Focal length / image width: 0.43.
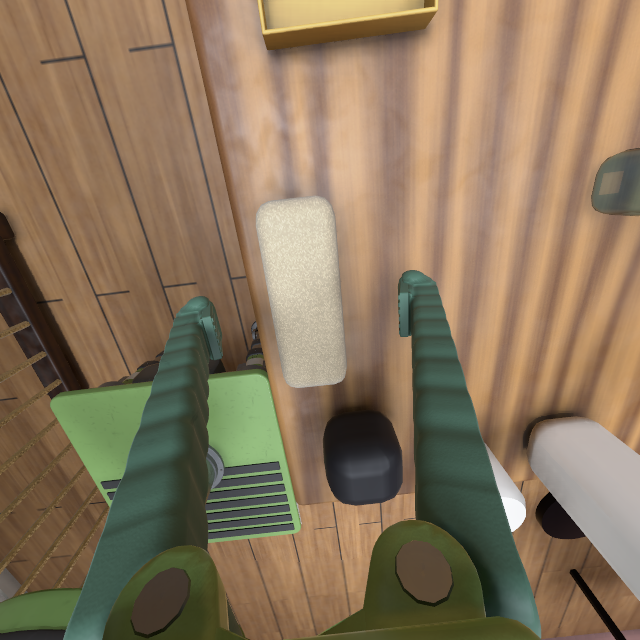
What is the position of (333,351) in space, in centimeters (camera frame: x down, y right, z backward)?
(3.3, 1.4, -30.2)

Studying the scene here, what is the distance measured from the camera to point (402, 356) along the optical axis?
35.2cm

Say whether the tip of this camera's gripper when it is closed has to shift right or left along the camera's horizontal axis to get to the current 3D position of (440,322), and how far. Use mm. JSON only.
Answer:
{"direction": "right", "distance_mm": 70}

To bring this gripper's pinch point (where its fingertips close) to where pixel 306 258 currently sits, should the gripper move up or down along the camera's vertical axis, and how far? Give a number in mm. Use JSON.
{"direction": "up", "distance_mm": 45}

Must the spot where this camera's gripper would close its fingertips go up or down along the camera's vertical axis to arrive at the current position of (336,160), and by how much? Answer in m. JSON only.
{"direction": "up", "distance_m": 0.138}

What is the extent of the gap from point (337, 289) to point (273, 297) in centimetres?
6.2

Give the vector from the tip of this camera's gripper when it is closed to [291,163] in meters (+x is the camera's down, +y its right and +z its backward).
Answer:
(-0.135, -0.017, -0.036)

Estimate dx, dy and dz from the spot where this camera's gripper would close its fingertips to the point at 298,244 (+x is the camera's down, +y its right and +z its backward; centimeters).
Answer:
(-5.7, -1.0, -2.5)

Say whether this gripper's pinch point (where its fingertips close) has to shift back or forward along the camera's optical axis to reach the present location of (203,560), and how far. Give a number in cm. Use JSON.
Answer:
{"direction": "back", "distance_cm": 17.8}

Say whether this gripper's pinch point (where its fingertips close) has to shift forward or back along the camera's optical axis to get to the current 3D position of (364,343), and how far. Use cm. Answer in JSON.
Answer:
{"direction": "forward", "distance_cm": 11.1}

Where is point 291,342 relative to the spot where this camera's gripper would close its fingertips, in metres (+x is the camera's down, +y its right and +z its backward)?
(0.033, -0.019, -0.062)

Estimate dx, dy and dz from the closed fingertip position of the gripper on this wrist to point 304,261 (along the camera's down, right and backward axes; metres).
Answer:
(-0.043, -0.005, -0.031)

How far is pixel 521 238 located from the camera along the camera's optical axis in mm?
302

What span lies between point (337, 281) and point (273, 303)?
6.6 cm

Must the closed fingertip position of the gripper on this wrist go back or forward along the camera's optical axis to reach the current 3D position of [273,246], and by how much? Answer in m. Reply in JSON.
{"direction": "forward", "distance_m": 0.025}

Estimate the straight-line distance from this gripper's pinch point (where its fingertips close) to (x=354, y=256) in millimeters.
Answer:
101

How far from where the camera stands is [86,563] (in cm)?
173.1

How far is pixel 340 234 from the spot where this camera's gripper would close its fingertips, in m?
0.10

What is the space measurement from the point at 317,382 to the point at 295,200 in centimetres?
18.5

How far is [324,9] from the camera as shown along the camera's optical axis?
0.23m
